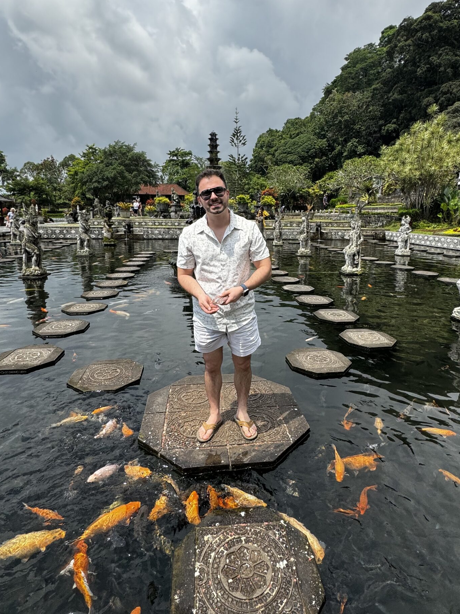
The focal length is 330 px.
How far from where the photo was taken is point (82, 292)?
29.3 feet

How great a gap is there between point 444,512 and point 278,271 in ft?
30.2

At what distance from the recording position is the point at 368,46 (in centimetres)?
6686

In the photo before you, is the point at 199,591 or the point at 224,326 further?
the point at 224,326

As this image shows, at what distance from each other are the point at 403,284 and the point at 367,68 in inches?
2835

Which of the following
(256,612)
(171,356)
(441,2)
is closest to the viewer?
(256,612)

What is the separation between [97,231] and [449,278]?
22685 mm

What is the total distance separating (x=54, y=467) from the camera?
3.08 m

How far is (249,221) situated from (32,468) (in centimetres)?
280

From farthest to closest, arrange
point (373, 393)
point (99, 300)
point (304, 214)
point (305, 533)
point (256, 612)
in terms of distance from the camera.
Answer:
point (304, 214) → point (99, 300) → point (373, 393) → point (305, 533) → point (256, 612)

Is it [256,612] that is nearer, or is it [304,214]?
[256,612]

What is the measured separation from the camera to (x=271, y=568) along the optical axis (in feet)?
7.29

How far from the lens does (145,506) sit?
2.68m

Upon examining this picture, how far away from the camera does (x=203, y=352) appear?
9.48 feet

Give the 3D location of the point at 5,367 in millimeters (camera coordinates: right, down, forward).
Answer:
(-3037, 771, 4721)

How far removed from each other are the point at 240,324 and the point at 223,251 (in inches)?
25.1

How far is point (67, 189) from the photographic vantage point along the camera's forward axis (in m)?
54.1

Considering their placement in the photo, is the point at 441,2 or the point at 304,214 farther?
the point at 441,2

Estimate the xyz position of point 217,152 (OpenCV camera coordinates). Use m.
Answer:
(-0.41, -5.11, 10.42)

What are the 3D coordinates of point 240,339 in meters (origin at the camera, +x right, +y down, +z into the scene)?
(0.10, 0.26, 2.90)

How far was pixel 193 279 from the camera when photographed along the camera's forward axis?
2792 mm

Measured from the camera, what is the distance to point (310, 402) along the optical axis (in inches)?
157

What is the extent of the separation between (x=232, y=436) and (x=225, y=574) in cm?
117
